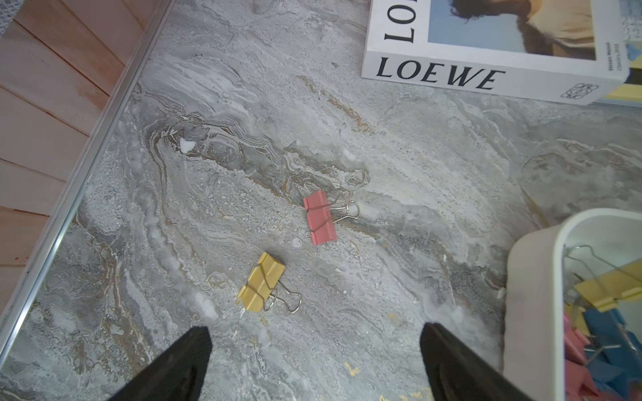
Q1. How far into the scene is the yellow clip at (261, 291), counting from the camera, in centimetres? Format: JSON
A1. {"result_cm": 21.9}

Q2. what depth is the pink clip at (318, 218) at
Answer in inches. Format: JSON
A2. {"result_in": 9.3}

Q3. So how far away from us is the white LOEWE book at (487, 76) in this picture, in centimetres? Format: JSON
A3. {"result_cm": 25.2}

